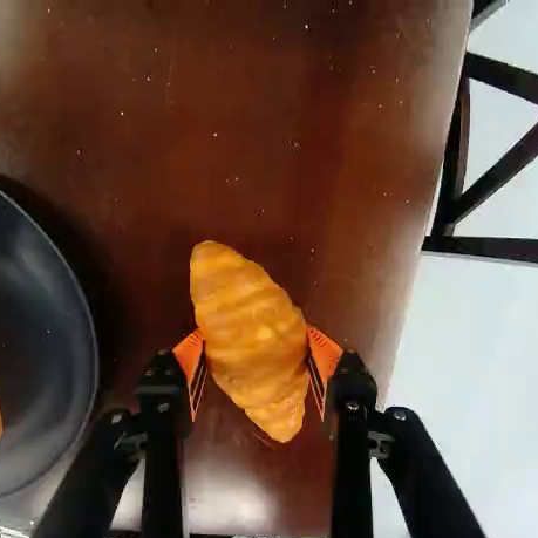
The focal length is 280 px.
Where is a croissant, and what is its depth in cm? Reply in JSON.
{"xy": [251, 325], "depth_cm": 15.8}
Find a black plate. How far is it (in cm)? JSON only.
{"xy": [4, 274], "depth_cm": 19.1}
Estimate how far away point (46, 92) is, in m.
0.18
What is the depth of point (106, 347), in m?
0.21
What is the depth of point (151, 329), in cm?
20.8
